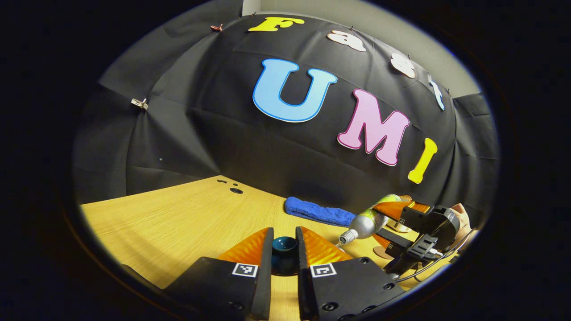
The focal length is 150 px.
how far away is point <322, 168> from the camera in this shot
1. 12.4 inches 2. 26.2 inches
2
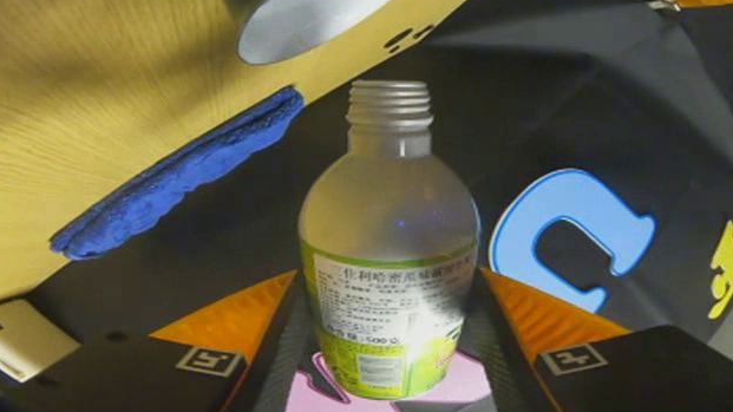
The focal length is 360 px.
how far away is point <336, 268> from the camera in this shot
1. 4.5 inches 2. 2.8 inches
1
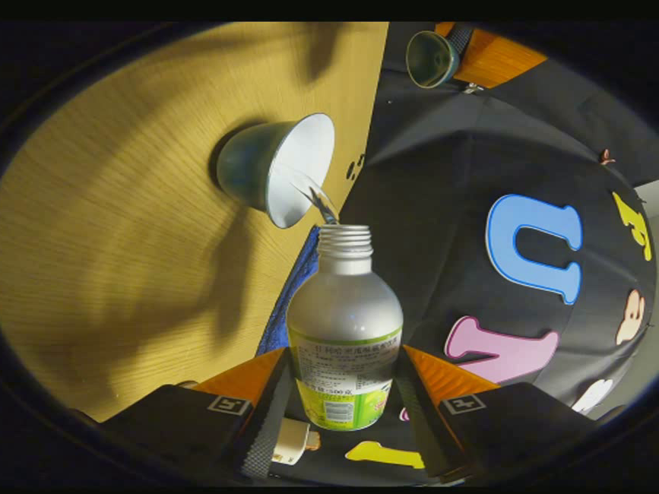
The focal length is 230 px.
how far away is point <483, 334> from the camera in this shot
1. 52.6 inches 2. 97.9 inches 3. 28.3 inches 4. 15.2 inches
4
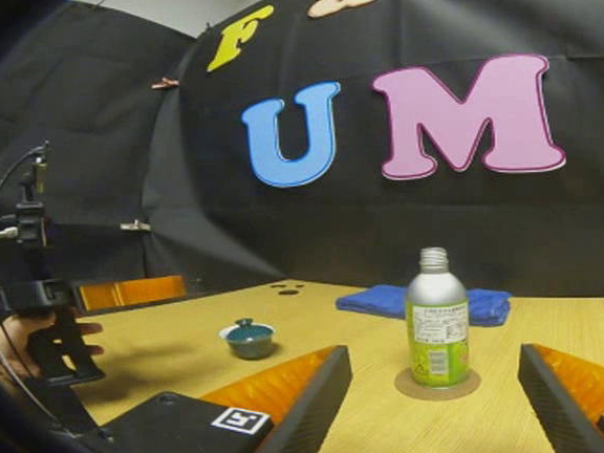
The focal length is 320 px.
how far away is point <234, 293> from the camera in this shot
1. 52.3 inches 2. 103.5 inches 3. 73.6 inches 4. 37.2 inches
4
